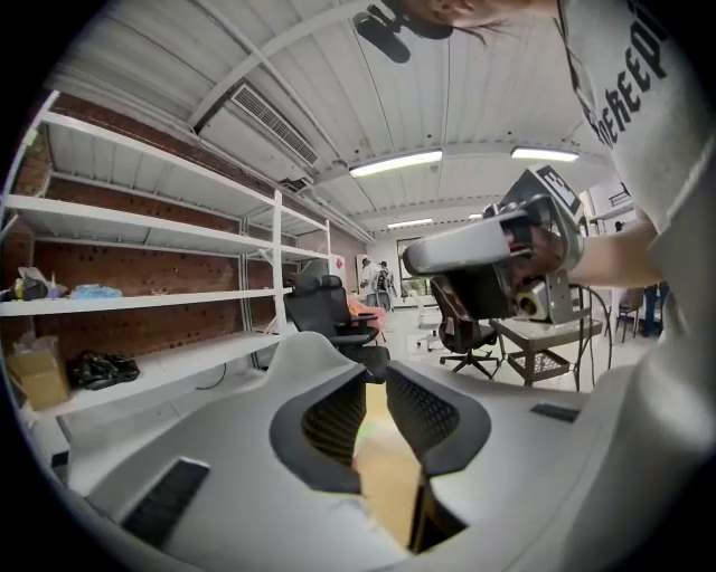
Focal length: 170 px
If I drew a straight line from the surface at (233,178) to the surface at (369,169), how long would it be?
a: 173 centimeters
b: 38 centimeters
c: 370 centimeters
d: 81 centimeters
a
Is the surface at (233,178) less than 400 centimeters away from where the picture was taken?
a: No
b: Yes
b
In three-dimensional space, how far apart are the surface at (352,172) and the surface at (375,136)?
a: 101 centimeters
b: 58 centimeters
b
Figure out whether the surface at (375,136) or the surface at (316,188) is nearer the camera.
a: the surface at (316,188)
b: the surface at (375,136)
b
